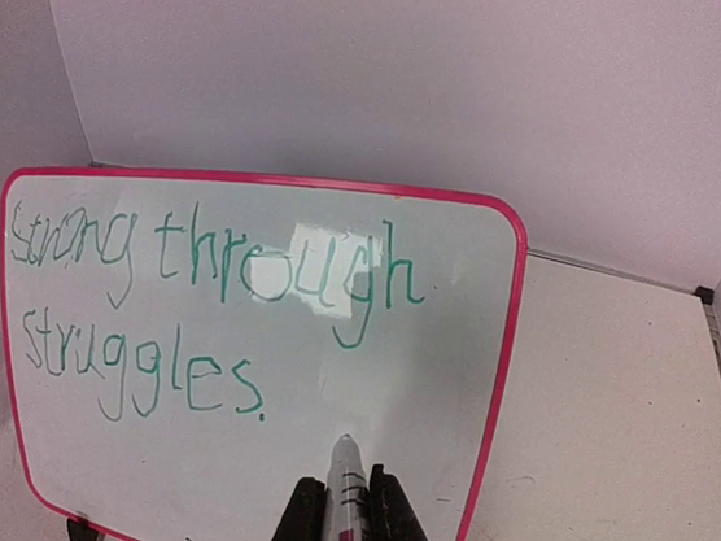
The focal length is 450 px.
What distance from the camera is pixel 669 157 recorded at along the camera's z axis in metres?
0.45

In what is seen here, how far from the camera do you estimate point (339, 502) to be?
3.20 inches

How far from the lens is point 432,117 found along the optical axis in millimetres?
538

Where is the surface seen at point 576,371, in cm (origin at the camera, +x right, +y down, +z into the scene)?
(23.3, 10.9, 43.7)

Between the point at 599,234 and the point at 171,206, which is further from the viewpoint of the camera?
the point at 599,234

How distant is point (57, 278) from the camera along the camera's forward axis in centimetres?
24.9

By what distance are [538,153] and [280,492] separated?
18.66 inches

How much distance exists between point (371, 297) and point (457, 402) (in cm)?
7.6

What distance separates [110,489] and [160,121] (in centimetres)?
62.3

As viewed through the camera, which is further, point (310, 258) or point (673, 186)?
point (673, 186)

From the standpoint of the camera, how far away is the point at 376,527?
0.246 ft

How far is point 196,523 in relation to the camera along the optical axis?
26.3 centimetres

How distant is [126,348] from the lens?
248 millimetres

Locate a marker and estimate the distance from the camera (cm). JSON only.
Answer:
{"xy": [348, 510], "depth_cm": 7.7}

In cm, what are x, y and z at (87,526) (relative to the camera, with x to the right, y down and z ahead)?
(-22.0, 20.8, 27.5)

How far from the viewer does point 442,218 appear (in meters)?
0.23

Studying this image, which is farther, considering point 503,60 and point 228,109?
point 228,109

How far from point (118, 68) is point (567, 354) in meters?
0.81
